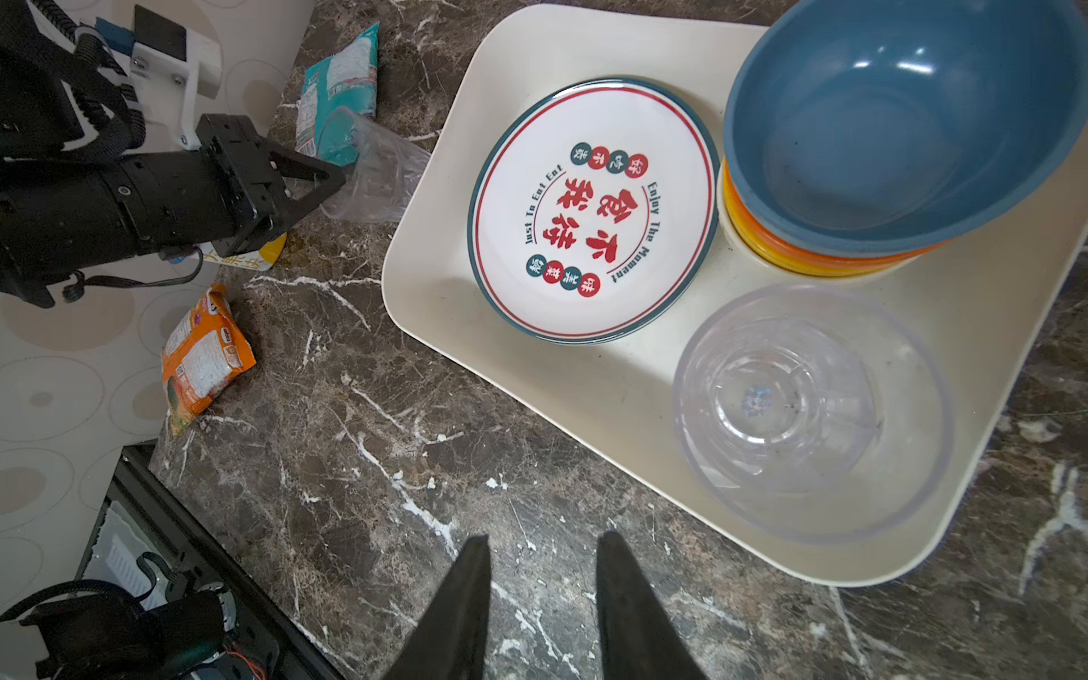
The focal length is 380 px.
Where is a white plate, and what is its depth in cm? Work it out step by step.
Position in the image: (591, 213)
Opposite edges: (589, 342), (595, 80)
Size in the image = sqrt((595 - 589)^2 + (342 - 80)^2) = 262 px
Real size ≈ 19.7 cm
Depth = focal length * real size / size in the image = 380 * 19.7 / 262 = 28.6 cm
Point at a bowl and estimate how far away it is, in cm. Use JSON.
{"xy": [904, 114], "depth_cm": 17.9}
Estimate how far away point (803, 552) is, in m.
0.189
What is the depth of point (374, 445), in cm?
38.0
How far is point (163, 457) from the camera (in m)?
0.514
